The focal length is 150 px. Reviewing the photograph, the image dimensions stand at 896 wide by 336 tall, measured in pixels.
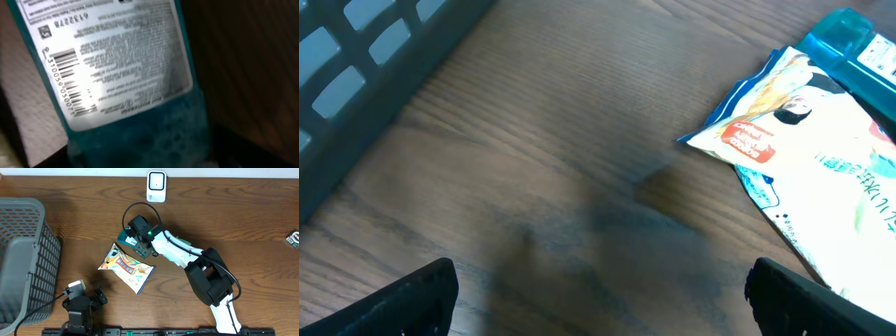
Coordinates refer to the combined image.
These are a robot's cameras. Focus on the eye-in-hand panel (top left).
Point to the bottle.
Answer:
[140, 135]

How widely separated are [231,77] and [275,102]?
4.5 cm

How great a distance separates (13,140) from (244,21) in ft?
0.556

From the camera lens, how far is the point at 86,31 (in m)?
0.061

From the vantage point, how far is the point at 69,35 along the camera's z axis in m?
0.060

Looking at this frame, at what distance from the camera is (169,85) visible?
73 millimetres

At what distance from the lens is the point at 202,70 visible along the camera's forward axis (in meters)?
0.105

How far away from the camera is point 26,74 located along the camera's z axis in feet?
0.287

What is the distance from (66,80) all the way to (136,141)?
42mm

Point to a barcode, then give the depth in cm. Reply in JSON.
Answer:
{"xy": [70, 84], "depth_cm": 6.4}

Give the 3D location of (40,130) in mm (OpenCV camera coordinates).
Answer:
(-67, 29, 94)

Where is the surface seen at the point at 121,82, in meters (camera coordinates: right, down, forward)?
(-0.012, 0.000, 0.066)

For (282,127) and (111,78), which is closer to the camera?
(111,78)

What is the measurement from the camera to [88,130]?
0.219 ft

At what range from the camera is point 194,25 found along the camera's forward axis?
0.099 meters

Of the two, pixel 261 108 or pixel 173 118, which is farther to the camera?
pixel 261 108

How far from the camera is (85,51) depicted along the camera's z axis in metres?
0.062

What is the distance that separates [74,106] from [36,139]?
55mm
